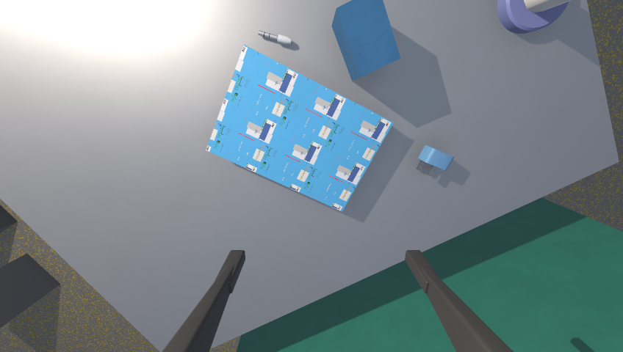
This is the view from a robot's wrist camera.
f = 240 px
gripper line to the block, vertical (wrist cam) - 16.8 cm up
lateral correction for the plug at pixel (434,159) - right
the block left or right of hand - right
